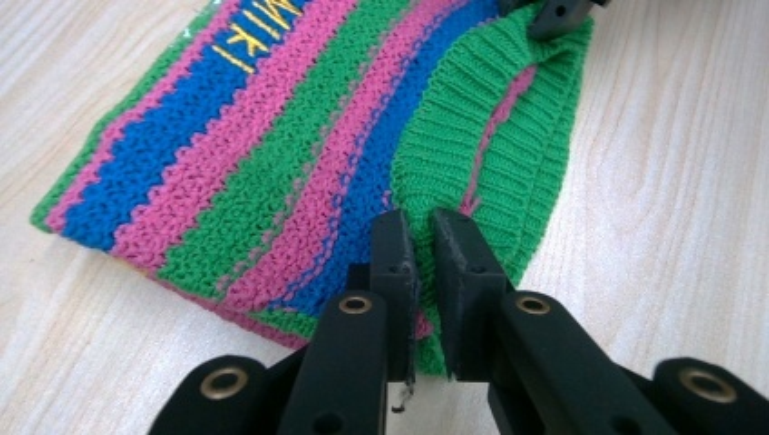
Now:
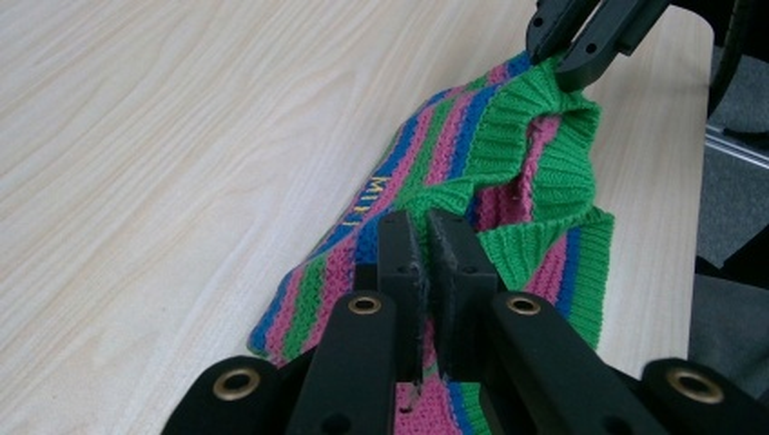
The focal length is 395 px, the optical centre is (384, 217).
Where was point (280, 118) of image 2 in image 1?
out of view
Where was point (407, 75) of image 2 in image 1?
out of view
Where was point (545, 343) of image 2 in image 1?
on the gripper
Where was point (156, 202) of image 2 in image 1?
[18, 104]
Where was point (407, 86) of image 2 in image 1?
out of view
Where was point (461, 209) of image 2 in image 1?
moved
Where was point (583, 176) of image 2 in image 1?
moved
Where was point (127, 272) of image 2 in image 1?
out of view
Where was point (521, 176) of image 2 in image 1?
moved
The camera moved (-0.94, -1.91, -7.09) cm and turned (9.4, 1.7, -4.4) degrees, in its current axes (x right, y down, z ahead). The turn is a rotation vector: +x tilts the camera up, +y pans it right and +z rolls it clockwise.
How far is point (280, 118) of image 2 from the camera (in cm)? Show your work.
Same point in image 1: out of view, so can't triangulate
Depth by eye ≈ 24.9 cm
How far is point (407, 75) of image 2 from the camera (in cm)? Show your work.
Same point in image 1: out of view, so can't triangulate
Depth by eye ≈ 27.5 cm
